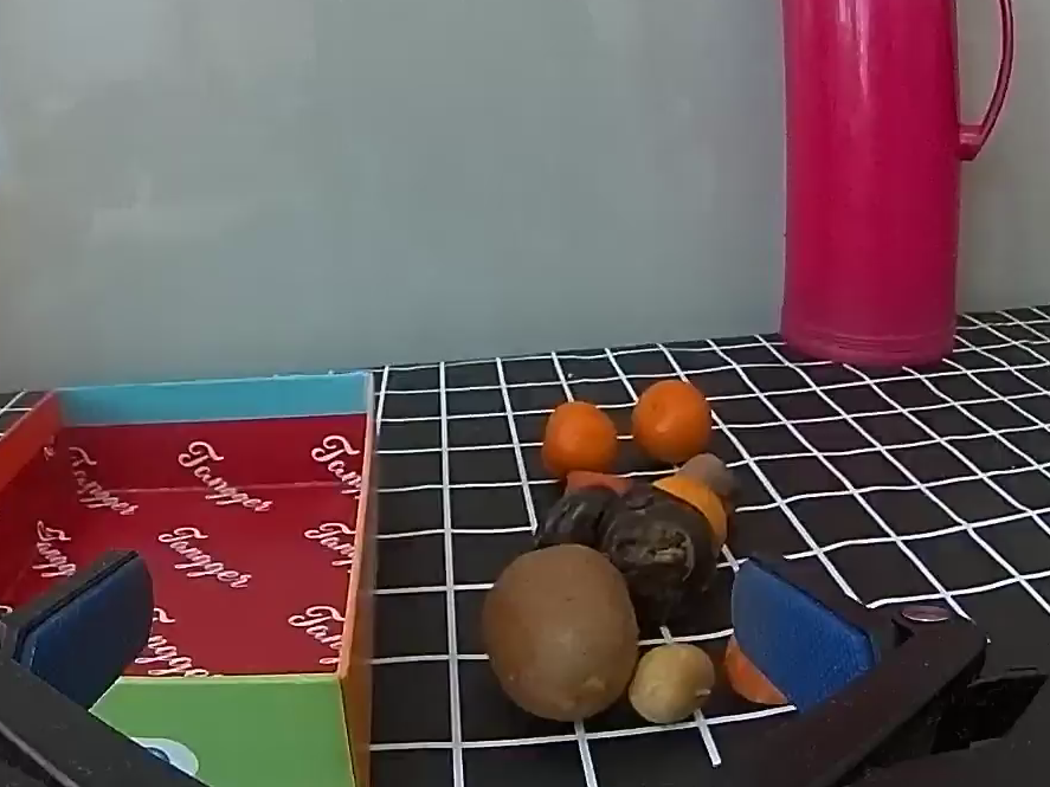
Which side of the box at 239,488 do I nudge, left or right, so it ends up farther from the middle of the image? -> right
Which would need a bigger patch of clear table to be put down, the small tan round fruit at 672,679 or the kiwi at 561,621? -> the kiwi
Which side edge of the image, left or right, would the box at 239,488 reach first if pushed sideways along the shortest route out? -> left
